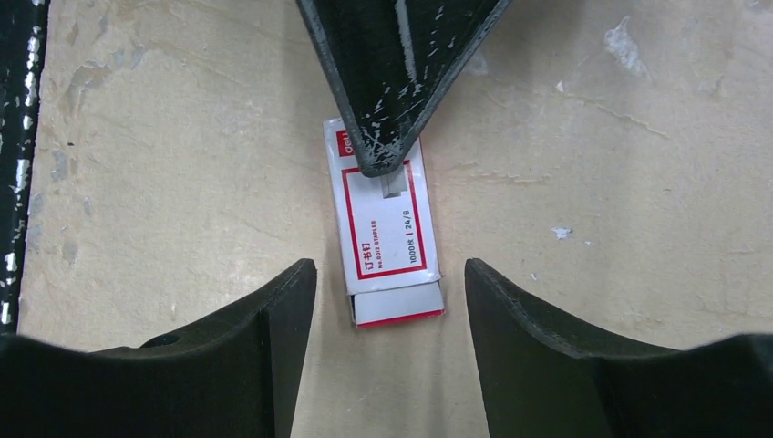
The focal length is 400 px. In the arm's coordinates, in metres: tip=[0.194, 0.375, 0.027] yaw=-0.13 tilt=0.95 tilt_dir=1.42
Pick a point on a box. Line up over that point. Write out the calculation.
Box: at (382, 204)
Where the gripper would land: (389, 265)
Error right in the picture ~ -0.003 m
Error up in the picture ~ 0.024 m
Picture right, in the arm's axes = (cos(yaw), sin(yaw)) = (cos(-0.13), sin(-0.13)) = (0.992, -0.130)
Picture up, in the arm's axes = (-sin(yaw), cos(yaw)) = (0.130, 0.992)
Move = error right * picture right + error up * picture up = -0.003 * (0.992, -0.130) + 0.024 * (0.130, 0.992) = (0.000, 0.024) m
New position = tip + move = (0.194, 0.375) + (0.000, 0.024) = (0.194, 0.399) m
Length of the move = sqrt(0.000**2 + 0.024**2) = 0.024 m
Lined up before moving (within 0.02 m)? 0.024 >= 0.02, so no
